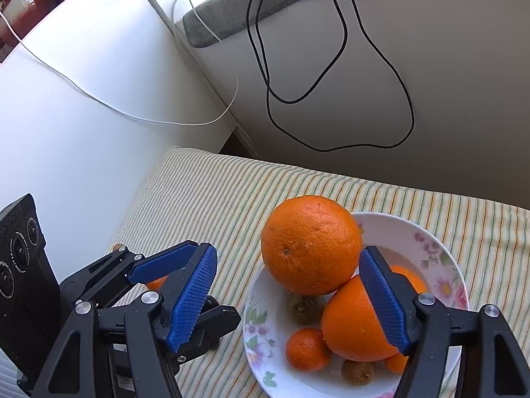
What is the Euclidean distance between the large orange seen at x=312, y=240 and the floral plate seen at x=300, y=395, in inches? Answer in a sentence. I'd say 5 inches.
Can the hand, opened 1.6 inches, get around the large orange seen at x=312, y=240? no
